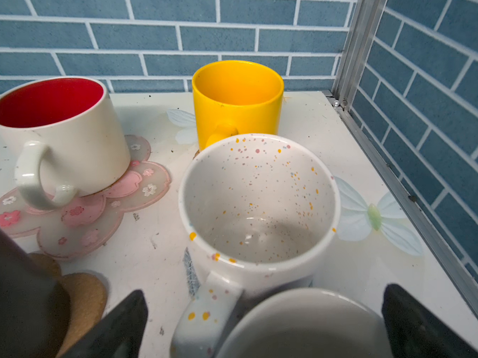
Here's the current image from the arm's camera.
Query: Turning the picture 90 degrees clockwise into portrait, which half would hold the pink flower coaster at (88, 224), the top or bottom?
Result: Top.
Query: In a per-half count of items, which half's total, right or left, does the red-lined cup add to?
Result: Left.
